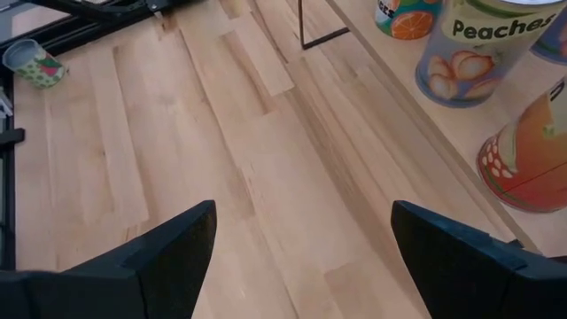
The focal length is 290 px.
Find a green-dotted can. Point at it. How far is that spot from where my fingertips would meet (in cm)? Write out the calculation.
Where the fingertips would meet: pixel (310, 211), depth ≈ 10.9 cm
Green-dotted can: pixel (27, 58), depth ≈ 48.8 cm
Ahead = object depth - fingertip depth = 48.8 - 10.9 = 37.9 cm
Right of the fingertips ≈ -44.7 cm
Down from the fingertips ≈ -19.5 cm
Straight-line distance = √(ahead² + right² + down²) = √(37.9² + (-44.7)² + (-19.5)²) = 61.8 cm
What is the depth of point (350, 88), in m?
0.45
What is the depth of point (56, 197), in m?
0.43
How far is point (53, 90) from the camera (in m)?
0.52
